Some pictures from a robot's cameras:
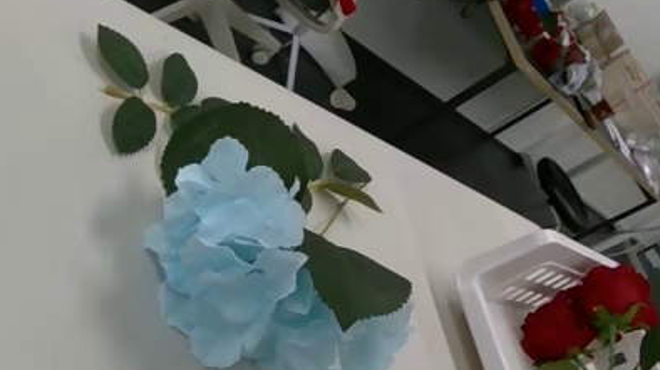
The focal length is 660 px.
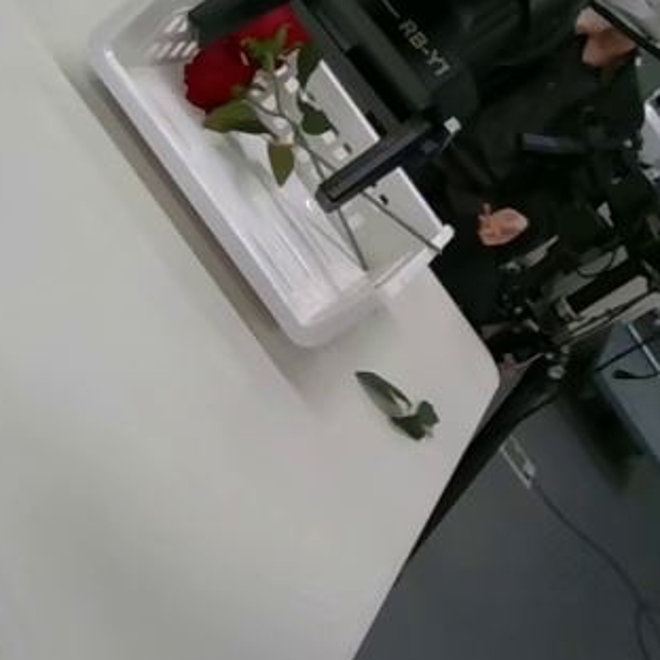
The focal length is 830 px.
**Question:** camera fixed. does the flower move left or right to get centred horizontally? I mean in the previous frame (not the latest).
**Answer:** left

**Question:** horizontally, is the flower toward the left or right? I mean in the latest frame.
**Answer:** left

